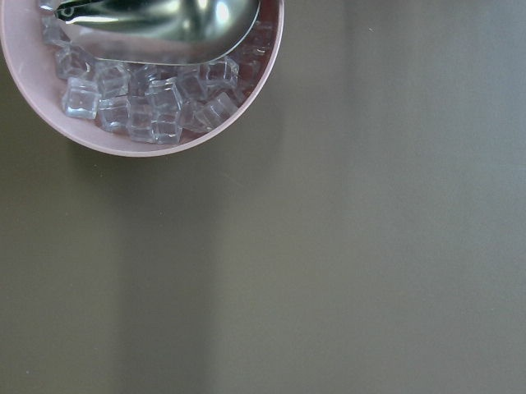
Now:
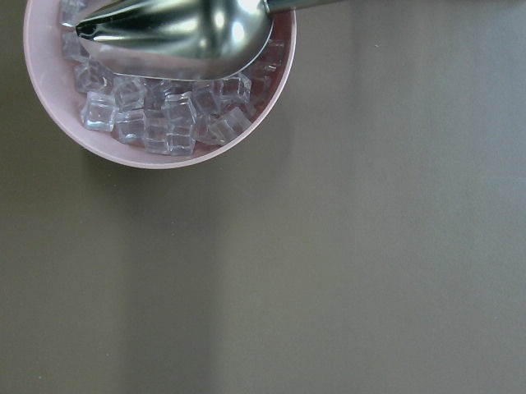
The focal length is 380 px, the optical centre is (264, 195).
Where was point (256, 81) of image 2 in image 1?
[245, 66]
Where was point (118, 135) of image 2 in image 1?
[102, 122]
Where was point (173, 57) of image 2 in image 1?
[156, 40]
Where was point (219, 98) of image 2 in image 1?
[206, 84]
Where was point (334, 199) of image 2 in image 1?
[327, 189]
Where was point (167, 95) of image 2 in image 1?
[151, 81]
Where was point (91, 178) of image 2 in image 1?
[77, 169]
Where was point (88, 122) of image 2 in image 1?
[69, 109]
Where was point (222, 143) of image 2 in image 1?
[209, 130]
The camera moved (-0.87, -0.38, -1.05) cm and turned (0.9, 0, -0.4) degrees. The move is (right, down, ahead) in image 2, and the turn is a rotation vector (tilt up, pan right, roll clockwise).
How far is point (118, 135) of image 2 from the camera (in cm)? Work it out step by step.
Same point in image 1: (102, 122)
Lens distortion: small
Corrected for the turn = (102, 122) rotated by (-0.9, 0, 0.4) degrees = (103, 127)
Parallax in x = 103 - 118 = -15 px
Pixels from centre = 103 - 264 = -161 px
Depth = (focal length * move right - pixels from centre * move ahead) / parallax = (380 * (-0.87) - (-161) * (-1.05)) / (-15) = (-330.6 - 169.05) / (-15) = -499.65 / (-15) = 33.3 cm
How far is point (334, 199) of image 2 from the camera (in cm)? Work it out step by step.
Same point in image 1: (327, 189)
Lens distortion: small
Corrected for the turn = (327, 189) rotated by (-0.9, 0, 0.4) degrees = (327, 195)
Parallax in x = 327 - 334 = -7 px, too small to triangulate
Estimated depth: about 37.2 cm
